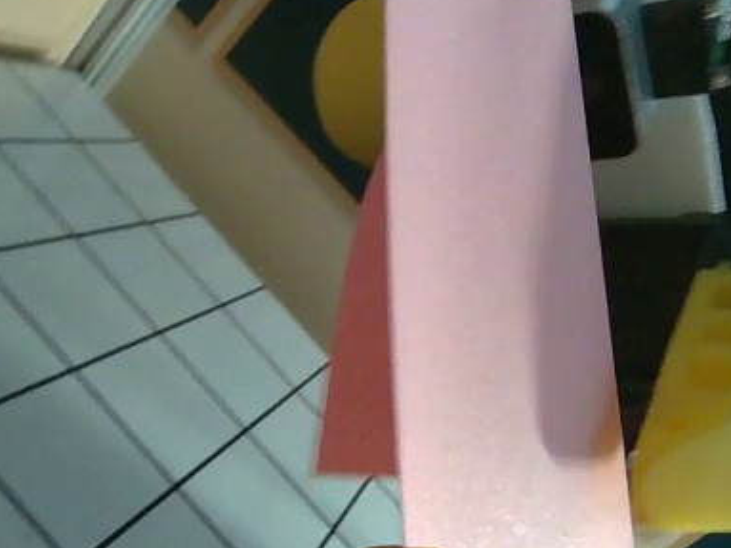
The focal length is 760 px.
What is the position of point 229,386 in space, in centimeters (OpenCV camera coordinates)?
(-10.8, 9.0, 60.0)

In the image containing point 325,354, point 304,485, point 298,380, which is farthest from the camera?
point 325,354

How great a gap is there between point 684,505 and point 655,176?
0.314 ft

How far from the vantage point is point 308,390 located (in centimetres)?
68.2

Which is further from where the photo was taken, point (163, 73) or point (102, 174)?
point (163, 73)

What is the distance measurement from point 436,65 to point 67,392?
0.414 metres

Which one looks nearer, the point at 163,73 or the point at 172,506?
the point at 172,506

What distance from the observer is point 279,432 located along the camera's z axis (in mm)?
602

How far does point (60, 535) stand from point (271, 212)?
48.0cm

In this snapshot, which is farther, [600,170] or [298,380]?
[298,380]

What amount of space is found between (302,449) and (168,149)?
0.392 m

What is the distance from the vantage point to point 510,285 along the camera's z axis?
0.119 m

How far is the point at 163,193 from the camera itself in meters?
0.748

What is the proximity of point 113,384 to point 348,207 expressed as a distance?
14.28 inches

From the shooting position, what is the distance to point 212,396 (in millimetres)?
575

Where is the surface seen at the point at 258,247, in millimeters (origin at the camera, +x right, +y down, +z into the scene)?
(-116, -28, 827)

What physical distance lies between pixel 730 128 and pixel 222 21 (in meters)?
0.669

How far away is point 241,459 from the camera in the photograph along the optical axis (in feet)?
1.788

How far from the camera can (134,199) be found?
27.49 inches

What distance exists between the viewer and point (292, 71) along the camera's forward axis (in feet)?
2.634

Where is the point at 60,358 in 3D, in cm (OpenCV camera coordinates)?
(-19.6, 5.4, 48.7)

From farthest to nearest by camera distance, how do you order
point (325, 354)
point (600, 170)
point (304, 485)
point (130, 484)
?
1. point (325, 354)
2. point (304, 485)
3. point (130, 484)
4. point (600, 170)

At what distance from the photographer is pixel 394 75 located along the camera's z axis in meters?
0.115
